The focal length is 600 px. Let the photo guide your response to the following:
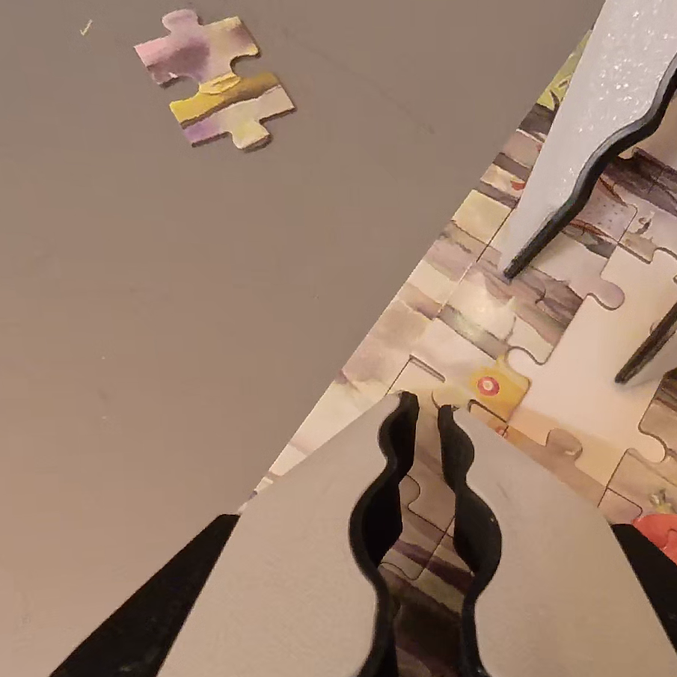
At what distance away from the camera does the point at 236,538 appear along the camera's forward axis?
0.299 feet

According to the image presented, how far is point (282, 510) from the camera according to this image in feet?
0.317

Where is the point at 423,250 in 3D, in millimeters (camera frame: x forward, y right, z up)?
(176, 25, 23)

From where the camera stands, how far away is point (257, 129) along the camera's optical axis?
0.191 metres

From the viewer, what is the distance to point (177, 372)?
159 millimetres

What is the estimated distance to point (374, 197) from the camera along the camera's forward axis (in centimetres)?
18.3

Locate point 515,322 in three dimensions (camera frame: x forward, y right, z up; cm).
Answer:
(16.7, 5.0, 0.3)

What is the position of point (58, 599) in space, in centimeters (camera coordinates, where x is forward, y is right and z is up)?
(13.5, -6.0, -5.9)

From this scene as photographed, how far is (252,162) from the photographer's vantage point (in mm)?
186

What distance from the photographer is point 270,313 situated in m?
0.166

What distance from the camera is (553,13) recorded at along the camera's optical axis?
0.708 feet

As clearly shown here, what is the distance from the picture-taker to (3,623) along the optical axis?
5.23 inches
